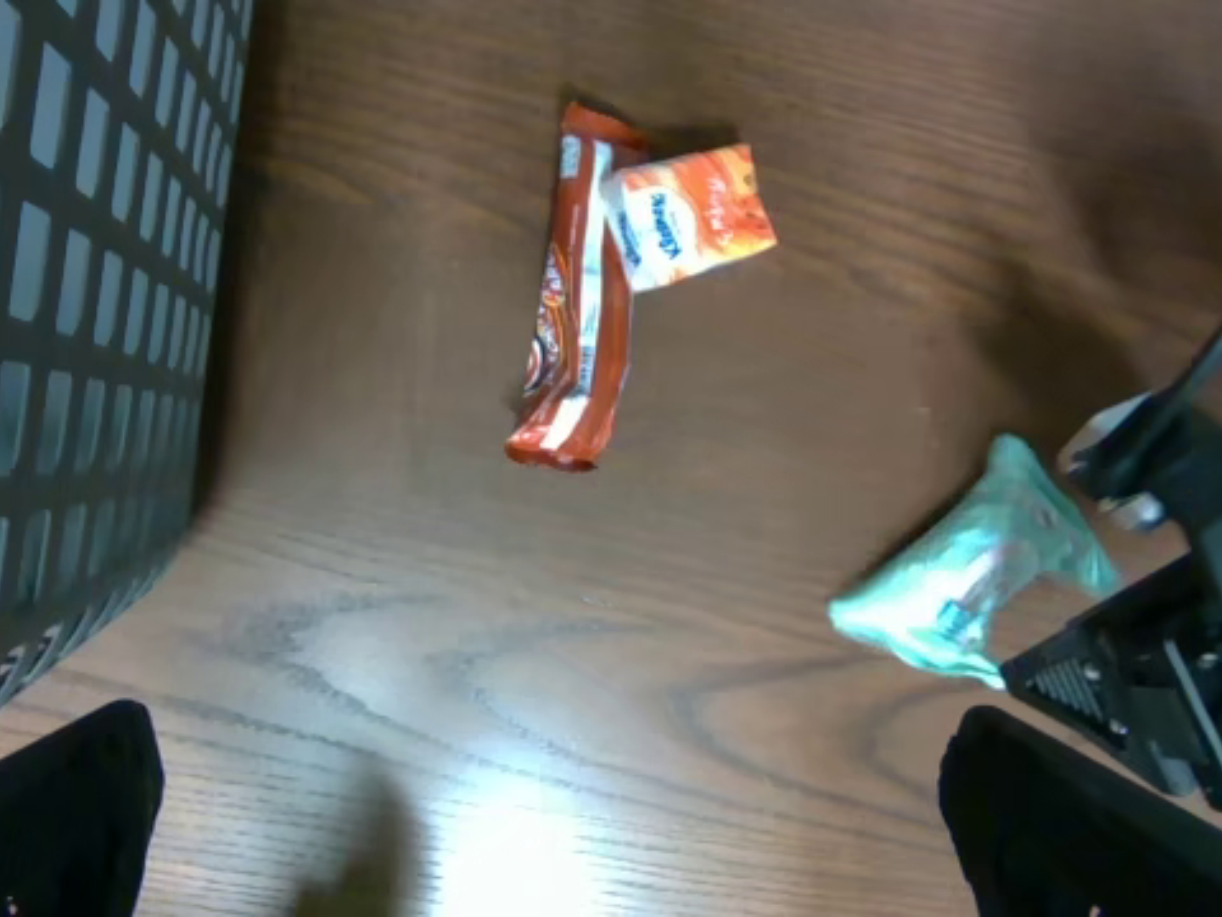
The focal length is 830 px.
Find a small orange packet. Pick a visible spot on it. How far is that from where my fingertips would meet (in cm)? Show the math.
Where the fingertips would meet: at (537, 752), depth: about 9.5 cm
Small orange packet: at (688, 225), depth: about 36.4 cm
Ahead = object depth - fingertip depth = 36.4 - 9.5 = 26.9 cm
Right of the fingertips: about 6.4 cm
Down from the fingertips: about -13.7 cm
Total distance = sqrt(ahead^2 + right^2 + down^2) = sqrt(26.9^2 + 6.4^2 + (-13.7)^2) = 30.9 cm
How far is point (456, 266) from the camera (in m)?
0.404
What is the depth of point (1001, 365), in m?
0.424
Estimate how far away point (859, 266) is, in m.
0.418
